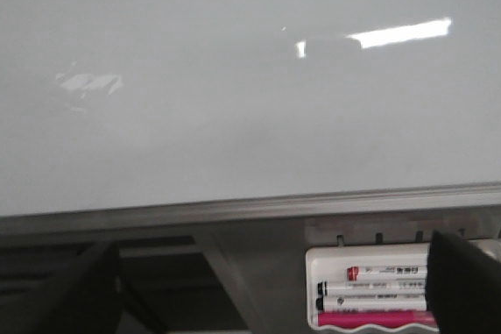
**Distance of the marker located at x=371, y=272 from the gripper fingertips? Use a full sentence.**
The marker located at x=371, y=272 sits 35.4 centimeters from the gripper's fingertips.

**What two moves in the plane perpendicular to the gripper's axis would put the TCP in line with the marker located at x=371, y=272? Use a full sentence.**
The alignment correction needed for the marker located at x=371, y=272 in the gripper's own frame is 10.1 centimeters right and 20.4 centimeters down.

